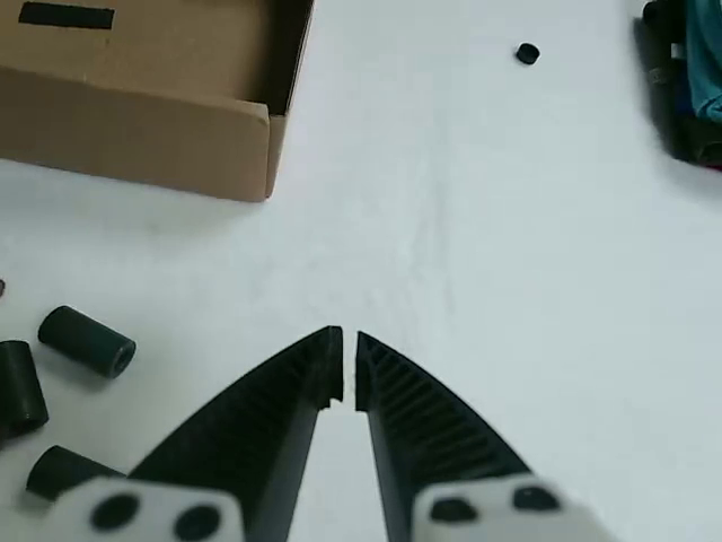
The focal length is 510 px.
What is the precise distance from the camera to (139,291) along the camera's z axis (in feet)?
0.79

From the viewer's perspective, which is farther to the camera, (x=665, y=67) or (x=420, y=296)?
(x=665, y=67)

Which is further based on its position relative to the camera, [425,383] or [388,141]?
[388,141]

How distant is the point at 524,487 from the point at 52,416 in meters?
0.20

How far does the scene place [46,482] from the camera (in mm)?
189

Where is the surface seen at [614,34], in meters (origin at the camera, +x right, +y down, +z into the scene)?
(0.203, -0.198, 0.427)

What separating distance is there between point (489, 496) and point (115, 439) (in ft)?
0.61

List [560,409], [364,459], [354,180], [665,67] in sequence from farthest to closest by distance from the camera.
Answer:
1. [665,67]
2. [354,180]
3. [560,409]
4. [364,459]

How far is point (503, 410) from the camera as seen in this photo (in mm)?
252

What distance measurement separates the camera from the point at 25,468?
0.654ft

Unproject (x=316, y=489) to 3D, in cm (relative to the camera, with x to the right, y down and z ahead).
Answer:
(-2.4, 9.3, 21.8)

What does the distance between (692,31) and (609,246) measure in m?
0.21

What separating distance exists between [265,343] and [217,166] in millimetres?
87

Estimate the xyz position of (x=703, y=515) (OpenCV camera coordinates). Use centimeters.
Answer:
(16.3, 12.0, 24.9)

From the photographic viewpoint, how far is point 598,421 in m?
0.26

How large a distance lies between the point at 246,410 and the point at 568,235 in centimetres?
26.1

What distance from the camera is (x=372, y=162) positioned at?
1.005ft

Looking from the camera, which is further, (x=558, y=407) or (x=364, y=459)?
(x=558, y=407)

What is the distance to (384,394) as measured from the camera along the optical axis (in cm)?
11.3

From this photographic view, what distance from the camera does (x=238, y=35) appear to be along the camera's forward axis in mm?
324

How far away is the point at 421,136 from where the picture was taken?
1.065 ft

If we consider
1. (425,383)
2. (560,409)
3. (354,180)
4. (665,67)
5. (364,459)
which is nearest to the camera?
(425,383)

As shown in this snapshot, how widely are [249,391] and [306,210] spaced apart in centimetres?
18.1
